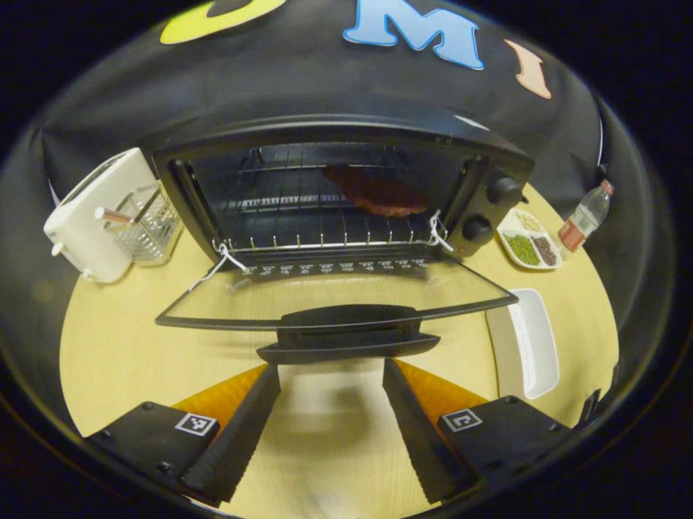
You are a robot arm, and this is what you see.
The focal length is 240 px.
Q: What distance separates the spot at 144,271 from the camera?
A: 24.2 cm
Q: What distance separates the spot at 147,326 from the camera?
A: 19.3 cm
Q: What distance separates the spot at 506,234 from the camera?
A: 30.7 cm
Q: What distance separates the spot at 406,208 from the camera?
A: 22.7 cm
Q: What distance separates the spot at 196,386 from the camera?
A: 16.1 cm
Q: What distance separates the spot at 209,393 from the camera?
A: 8.6 cm
